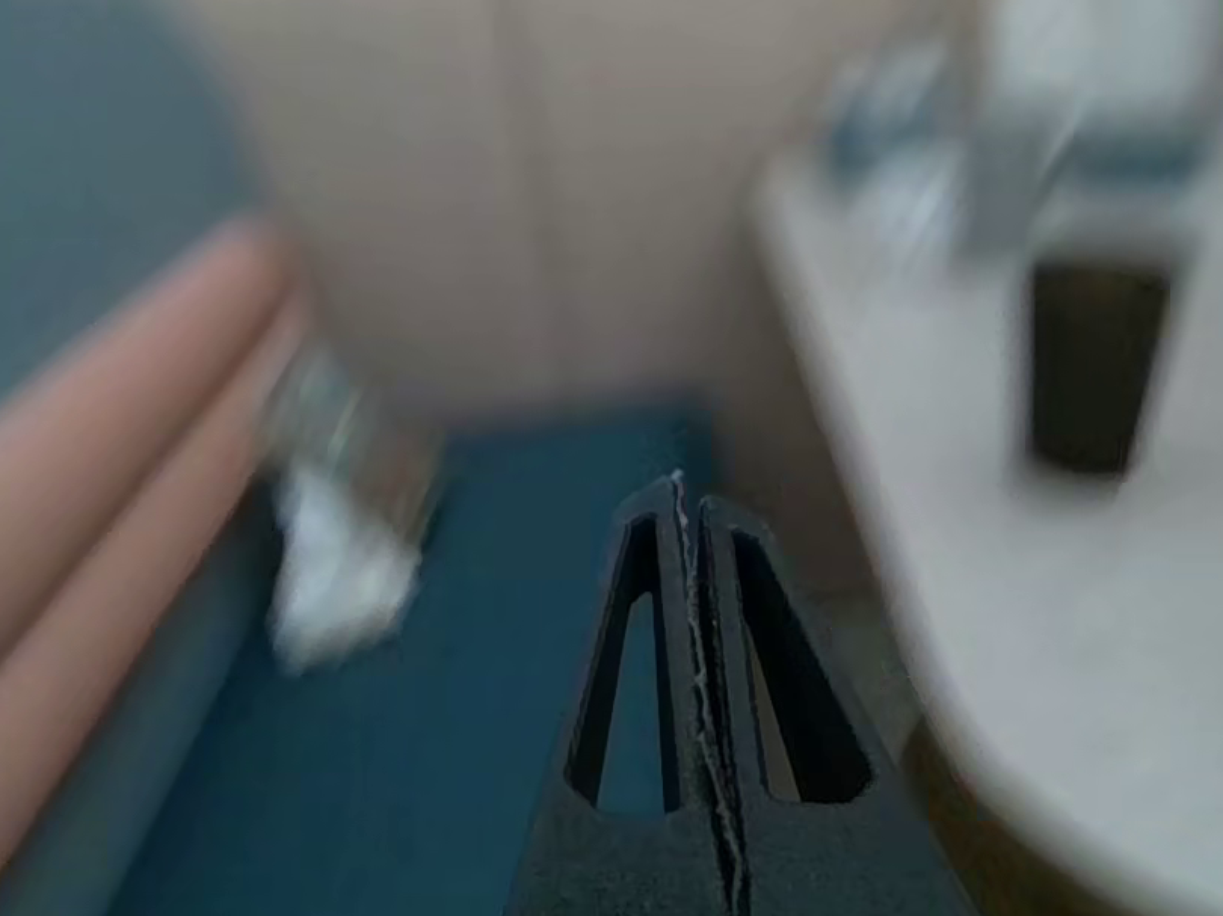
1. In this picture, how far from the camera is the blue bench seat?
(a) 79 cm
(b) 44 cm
a
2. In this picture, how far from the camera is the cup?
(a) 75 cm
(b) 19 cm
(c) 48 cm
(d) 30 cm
c
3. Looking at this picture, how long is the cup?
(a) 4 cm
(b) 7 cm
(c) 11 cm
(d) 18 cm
c
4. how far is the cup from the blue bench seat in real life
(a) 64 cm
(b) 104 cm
a
